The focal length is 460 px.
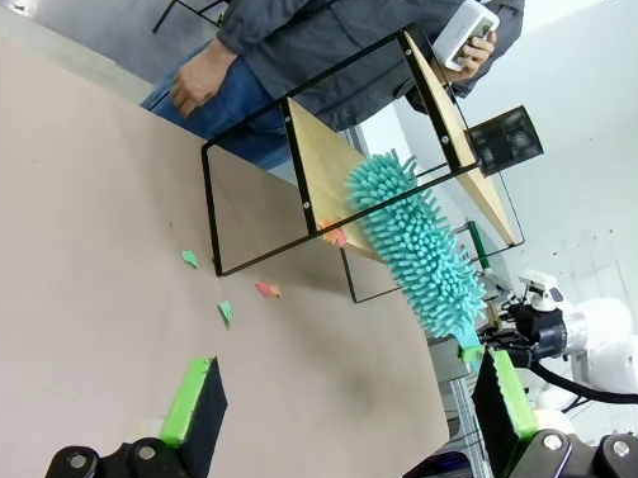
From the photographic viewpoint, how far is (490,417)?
4.83 inches

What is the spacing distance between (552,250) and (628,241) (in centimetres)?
62.9

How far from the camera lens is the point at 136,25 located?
2.288 meters

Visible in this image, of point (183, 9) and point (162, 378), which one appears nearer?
point (162, 378)

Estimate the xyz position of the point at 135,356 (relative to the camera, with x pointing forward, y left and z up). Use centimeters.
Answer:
(43.6, 18.8, -12.1)

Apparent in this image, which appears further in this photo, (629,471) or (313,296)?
(313,296)

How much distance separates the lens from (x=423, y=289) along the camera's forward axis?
2.025 ft

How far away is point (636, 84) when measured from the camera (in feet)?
8.279

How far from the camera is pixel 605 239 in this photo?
3.051 m

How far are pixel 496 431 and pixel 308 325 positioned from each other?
64.2cm

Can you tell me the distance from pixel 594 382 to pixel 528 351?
0.156 m

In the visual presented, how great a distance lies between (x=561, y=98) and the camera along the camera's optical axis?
8.736ft

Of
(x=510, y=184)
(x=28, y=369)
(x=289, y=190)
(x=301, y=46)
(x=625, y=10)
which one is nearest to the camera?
(x=28, y=369)

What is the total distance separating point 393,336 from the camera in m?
1.048

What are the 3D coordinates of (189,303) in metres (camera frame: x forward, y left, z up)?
(0.537, 0.156, -0.078)

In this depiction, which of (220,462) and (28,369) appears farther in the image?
(220,462)

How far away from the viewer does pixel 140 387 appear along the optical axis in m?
0.426

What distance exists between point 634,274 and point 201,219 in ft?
11.157

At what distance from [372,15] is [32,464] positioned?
80.9 centimetres

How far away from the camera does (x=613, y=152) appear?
3121 millimetres

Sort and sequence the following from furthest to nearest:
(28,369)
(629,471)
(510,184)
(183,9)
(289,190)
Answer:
(510,184)
(183,9)
(289,190)
(28,369)
(629,471)

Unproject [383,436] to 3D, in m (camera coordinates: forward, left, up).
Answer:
(0.827, -0.126, -0.381)

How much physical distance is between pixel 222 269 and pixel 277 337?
134 millimetres
